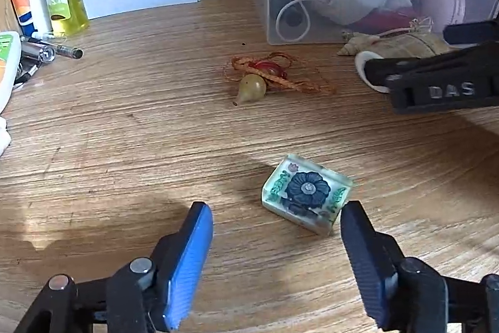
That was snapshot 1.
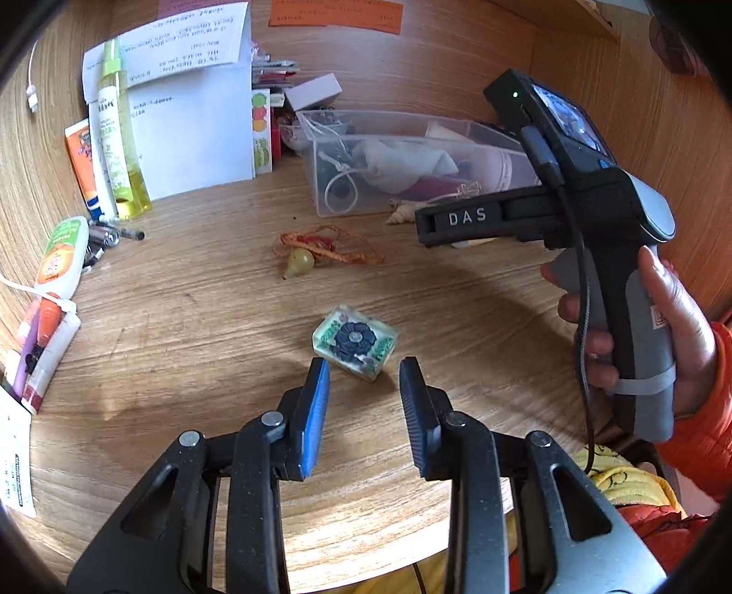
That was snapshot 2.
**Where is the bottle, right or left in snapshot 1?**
left

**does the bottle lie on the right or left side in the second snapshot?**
left

